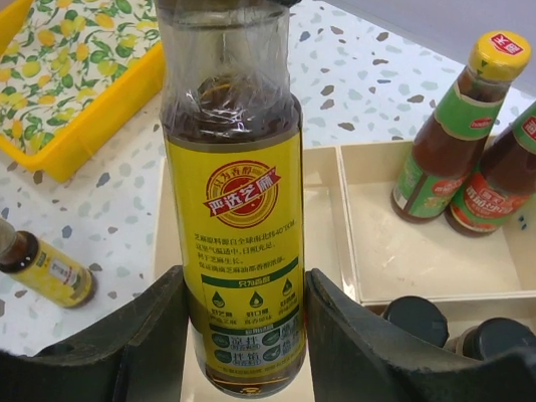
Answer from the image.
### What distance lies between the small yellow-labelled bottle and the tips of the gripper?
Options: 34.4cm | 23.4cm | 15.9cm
23.4cm

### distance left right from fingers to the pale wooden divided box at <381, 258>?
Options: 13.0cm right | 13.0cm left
13.0cm right

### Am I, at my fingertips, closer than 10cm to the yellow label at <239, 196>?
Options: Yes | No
Yes

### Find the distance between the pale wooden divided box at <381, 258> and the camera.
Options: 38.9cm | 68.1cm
38.9cm

